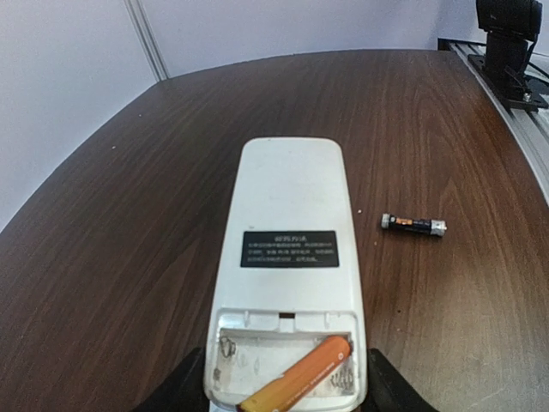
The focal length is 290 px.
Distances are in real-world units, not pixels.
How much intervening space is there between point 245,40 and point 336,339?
673 millimetres

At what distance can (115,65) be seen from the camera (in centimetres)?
56.0

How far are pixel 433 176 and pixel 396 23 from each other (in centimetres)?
44.6

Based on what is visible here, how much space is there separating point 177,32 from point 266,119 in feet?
1.660

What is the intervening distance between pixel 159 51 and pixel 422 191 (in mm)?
765

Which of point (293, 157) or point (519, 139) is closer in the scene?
point (293, 157)

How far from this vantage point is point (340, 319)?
9.2 cm

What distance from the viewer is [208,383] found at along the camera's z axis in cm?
8.0

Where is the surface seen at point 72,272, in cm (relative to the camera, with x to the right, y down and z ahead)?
(-19.7, 5.5, 22.0)

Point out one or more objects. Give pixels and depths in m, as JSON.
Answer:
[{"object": "remote control", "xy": [291, 257], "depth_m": 0.106}, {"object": "dark battery", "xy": [413, 225], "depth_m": 0.170}, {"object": "orange battery", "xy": [296, 378], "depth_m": 0.077}]

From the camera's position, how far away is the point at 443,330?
5.00 inches

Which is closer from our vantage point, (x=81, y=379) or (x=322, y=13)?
(x=81, y=379)

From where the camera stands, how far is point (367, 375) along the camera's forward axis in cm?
8.6

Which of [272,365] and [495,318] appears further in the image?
[495,318]

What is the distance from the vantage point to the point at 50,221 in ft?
0.995

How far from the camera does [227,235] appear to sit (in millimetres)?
114

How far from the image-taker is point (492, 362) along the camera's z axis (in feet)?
0.349

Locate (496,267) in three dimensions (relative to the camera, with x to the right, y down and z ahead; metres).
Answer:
(0.131, 0.032, 0.141)
